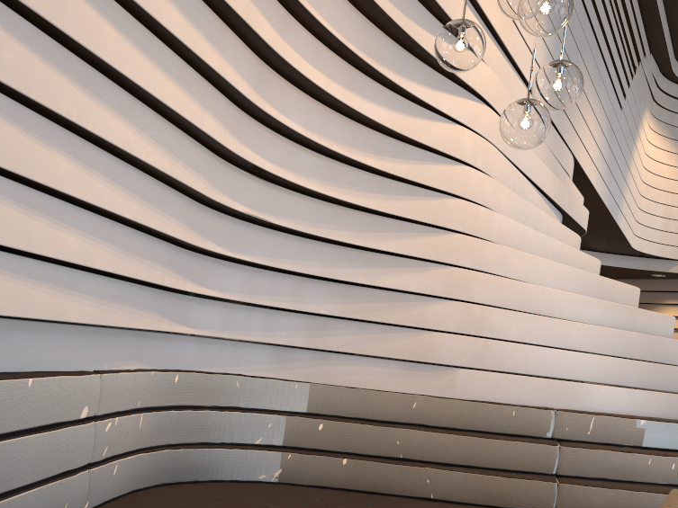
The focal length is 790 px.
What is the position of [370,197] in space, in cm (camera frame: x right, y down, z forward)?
(15, -27, 398)

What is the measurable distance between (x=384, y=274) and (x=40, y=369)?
2.04 metres

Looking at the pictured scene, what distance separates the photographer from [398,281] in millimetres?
4177

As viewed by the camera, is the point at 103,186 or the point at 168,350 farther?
the point at 168,350

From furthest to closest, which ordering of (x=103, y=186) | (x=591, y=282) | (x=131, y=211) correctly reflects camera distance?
(x=591, y=282) > (x=131, y=211) > (x=103, y=186)

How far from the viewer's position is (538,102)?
274 centimetres

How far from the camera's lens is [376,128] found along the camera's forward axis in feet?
12.8

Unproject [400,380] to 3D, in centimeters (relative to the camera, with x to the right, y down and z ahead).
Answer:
(33, 68, 424)

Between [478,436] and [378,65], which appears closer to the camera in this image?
[378,65]

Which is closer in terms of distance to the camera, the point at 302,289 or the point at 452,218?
the point at 302,289

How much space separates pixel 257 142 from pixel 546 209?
311 cm

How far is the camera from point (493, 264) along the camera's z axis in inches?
179

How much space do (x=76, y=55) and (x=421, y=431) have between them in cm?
269

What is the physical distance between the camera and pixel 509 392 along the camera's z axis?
176 inches

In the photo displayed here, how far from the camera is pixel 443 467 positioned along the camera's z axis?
4073 mm

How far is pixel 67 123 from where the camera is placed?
2206 millimetres

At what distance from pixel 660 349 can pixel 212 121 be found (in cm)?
368

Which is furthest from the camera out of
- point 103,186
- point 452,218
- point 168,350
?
point 452,218

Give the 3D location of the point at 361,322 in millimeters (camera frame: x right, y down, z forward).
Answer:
(118, 359, 4167)

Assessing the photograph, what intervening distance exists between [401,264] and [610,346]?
5.57 feet

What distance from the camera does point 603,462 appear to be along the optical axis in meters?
4.33

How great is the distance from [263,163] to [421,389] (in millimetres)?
1633

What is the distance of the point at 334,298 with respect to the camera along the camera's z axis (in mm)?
4071
